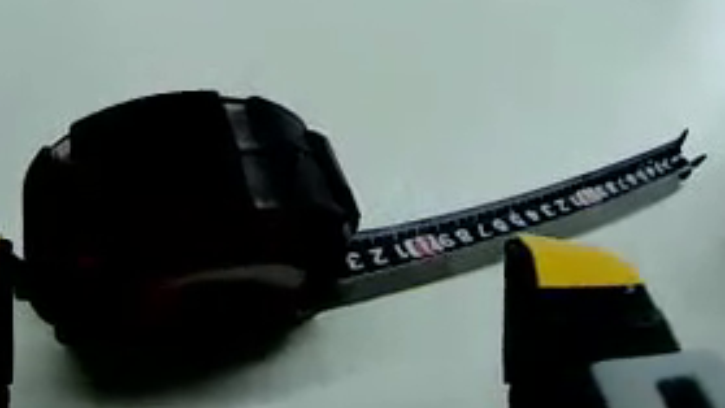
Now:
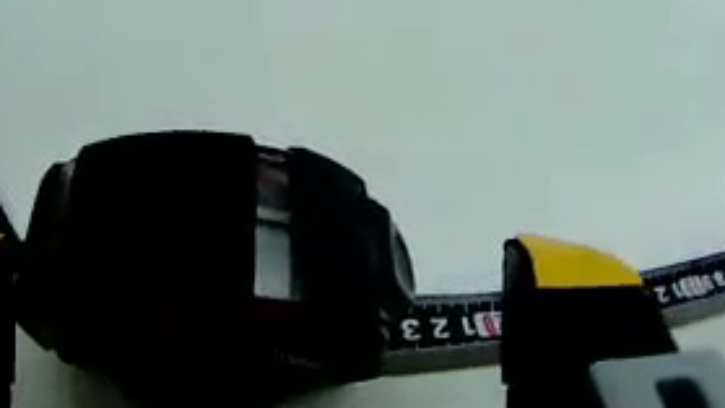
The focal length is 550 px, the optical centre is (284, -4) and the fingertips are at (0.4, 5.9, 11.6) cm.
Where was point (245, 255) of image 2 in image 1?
[238, 182]
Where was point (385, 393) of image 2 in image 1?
[342, 321]
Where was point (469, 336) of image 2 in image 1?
[404, 258]
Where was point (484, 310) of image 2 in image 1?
[412, 236]
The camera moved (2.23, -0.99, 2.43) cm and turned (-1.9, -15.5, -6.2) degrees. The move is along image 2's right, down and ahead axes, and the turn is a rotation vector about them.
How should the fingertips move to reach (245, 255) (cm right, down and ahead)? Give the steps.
Match in image 1: (238, 182)
Lens distortion: large, but it mostly cancels out here
Without the rotation = (238, 182) rotated by (1.9, 15.5, 6.2) degrees = (368, 166)
Shift in x = 368 − 245 = 123 px
Pixels from centre = 368 − 284 = 84 px
Depth = (focal length × move right − pixels from centre × move ahead) / shift = (550 × 2.23 − 84 × 2.43) / 123 = (1226.5 − 204.12) / 123 = 1022.38 / 123 = 8.3 cm
Right of the camera ≈ -0.6 cm
Down from the camera ≈ 4.3 cm
From the fingertips = (right, down, depth) − fingertips = (-0.6, 4.3, 8.3) − (0.4, 5.9, 11.6) = (-1.0, -1.6, -3.3) cm
Between the fingers? maybe
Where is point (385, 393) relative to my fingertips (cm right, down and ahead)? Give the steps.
Match in image 1: (342, 321)
Lens distortion: too large to triangulate
Estimated depth ≈ 13.1 cm
Right of the camera ≈ 3.0 cm
Down from the camera ≈ 11.9 cm
From the fingertips = (right, down, depth) − fingertips = (3.0, 11.9, 13.1) − (0.4, 5.9, 11.6) = (2.6, 6.0, 1.5) cm
Between the fingers? no
